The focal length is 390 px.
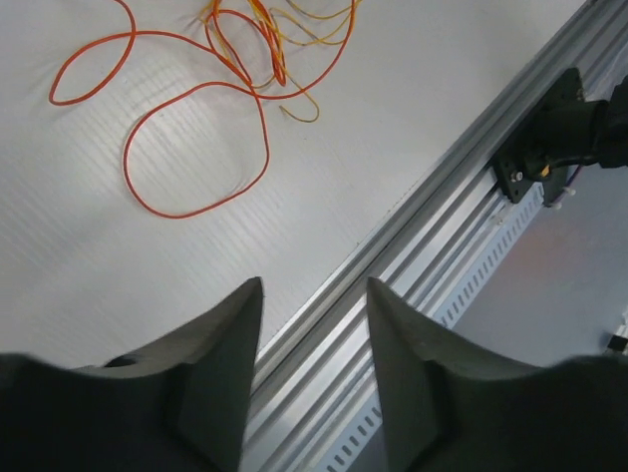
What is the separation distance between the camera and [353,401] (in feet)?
1.239

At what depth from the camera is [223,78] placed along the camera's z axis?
0.855ft

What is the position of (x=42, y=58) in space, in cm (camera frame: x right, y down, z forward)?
(-14.6, -9.6, 20.7)

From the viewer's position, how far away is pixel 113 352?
0.251 m

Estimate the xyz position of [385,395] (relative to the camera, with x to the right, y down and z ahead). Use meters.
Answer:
(0.020, 0.046, 0.110)

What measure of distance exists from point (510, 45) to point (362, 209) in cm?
26.9

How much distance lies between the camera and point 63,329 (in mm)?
232

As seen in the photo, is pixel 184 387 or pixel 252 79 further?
pixel 252 79

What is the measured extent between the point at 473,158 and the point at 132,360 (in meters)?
0.413

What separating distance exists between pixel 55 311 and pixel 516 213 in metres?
0.477

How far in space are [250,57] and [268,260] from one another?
146 millimetres

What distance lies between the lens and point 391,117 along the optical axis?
344 mm

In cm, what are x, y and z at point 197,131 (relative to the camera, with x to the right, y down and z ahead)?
(-7.8, -6.9, 25.6)

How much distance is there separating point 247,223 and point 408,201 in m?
0.165

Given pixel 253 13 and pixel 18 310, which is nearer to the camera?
pixel 18 310

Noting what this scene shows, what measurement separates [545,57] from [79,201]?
0.524 metres

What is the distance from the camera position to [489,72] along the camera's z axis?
41.5 cm

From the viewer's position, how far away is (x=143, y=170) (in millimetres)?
242

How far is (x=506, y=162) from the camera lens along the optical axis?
0.441 metres

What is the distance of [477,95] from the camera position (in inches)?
16.03

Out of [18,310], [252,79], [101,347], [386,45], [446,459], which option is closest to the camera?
[446,459]

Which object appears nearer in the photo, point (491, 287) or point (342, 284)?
point (342, 284)

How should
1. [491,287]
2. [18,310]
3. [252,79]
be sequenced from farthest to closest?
[491,287] > [252,79] > [18,310]
